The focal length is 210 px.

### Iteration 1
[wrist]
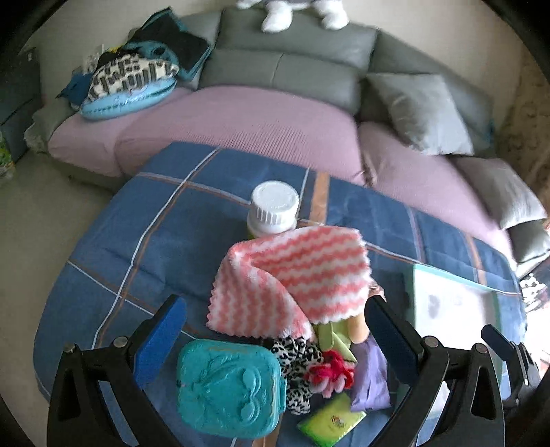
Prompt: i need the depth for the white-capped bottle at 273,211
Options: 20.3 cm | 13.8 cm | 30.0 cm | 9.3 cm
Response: 20.3 cm

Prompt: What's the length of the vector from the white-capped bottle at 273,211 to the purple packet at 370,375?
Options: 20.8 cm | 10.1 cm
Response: 20.8 cm

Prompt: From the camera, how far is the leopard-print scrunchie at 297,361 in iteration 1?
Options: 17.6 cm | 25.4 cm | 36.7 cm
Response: 17.6 cm


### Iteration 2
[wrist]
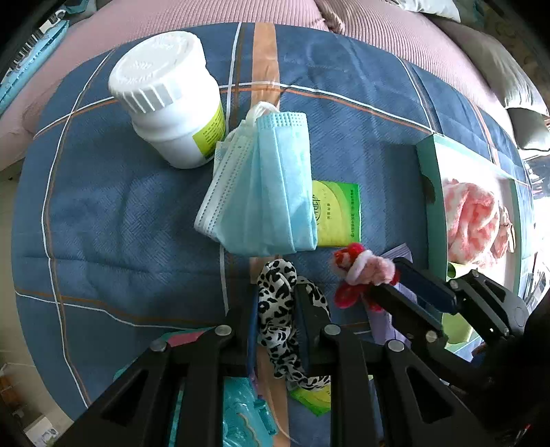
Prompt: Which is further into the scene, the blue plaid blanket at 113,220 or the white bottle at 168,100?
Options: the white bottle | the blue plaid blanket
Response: the blue plaid blanket

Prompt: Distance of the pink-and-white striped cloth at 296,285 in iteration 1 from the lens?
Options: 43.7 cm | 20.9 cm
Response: 20.9 cm


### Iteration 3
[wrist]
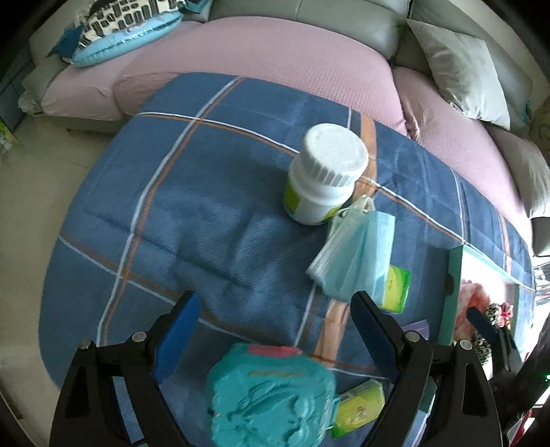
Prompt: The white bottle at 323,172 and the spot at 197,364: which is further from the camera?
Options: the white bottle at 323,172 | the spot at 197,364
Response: the spot at 197,364

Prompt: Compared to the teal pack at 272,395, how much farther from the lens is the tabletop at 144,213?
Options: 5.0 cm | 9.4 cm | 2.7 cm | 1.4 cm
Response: 9.4 cm

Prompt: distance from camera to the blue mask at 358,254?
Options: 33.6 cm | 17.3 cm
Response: 17.3 cm

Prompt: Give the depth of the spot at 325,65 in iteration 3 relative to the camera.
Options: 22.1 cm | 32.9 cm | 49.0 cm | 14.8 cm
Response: 32.9 cm


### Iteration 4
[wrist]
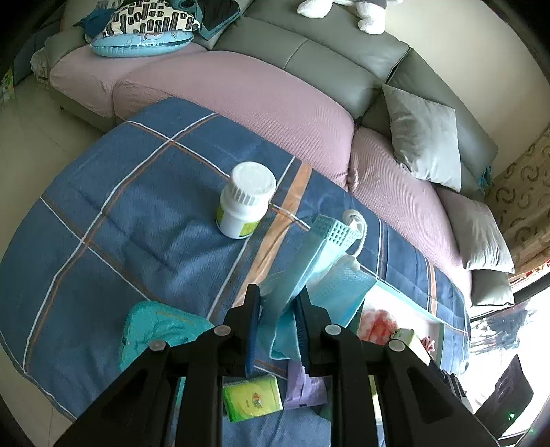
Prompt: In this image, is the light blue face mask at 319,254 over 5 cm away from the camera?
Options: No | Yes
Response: Yes

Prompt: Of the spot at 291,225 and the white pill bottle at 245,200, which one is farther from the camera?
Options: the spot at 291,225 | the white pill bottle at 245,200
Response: the spot at 291,225


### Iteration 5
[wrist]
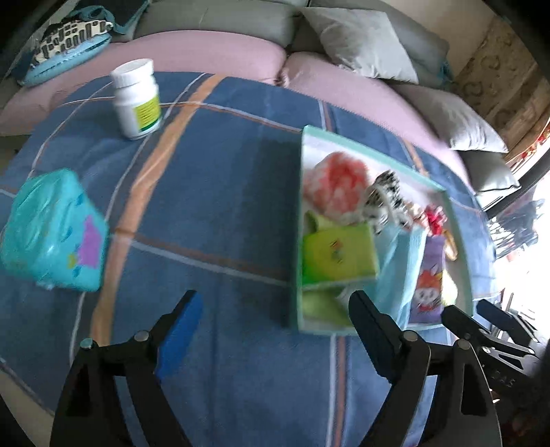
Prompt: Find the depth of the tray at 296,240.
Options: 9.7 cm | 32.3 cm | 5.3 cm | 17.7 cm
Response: 17.7 cm

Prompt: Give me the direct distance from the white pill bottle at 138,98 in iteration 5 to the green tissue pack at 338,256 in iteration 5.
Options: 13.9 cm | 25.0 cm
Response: 25.0 cm

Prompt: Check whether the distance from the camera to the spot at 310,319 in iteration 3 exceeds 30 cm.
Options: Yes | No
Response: No

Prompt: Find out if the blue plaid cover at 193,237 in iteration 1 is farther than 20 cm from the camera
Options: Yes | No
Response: Yes

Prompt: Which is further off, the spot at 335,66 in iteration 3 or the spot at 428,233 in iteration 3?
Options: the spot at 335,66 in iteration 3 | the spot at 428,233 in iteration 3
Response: the spot at 335,66 in iteration 3

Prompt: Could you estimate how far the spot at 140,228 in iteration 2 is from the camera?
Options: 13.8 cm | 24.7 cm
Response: 13.8 cm

